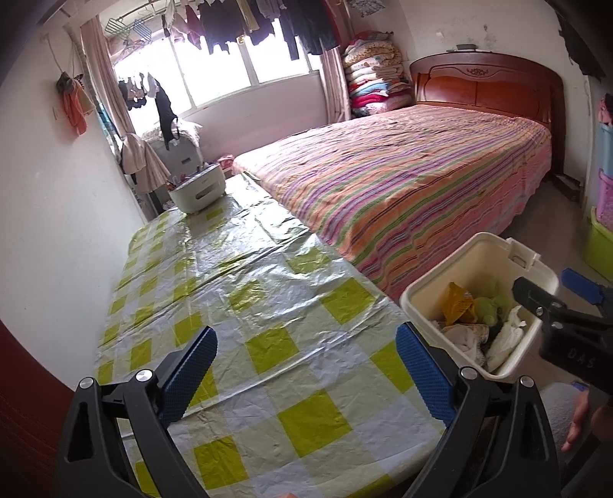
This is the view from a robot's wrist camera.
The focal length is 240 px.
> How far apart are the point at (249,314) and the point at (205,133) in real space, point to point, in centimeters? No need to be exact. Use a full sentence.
distance from the point at (249,314) to the point at (205,133) is roughly 261 cm
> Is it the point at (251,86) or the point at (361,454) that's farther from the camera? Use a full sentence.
From the camera's viewpoint, the farther of the point at (251,86) and the point at (361,454) is the point at (251,86).
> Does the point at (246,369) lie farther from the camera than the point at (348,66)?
no
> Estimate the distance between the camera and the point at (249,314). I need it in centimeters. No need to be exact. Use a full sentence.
The point at (249,314) sits 32 cm from the camera.
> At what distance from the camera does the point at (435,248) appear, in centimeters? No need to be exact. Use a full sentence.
In this image, the depth of the point at (435,248) is roughly 53 cm.
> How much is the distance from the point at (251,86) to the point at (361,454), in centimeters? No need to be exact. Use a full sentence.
Between the point at (251,86) and the point at (361,454), the distance is 305 cm.
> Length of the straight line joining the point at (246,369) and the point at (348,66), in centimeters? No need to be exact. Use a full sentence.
From the point at (246,369) to the point at (348,66) it is 312 cm.
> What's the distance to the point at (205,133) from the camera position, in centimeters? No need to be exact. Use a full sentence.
Measured from the camera, the point at (205,133) is 218 cm away.
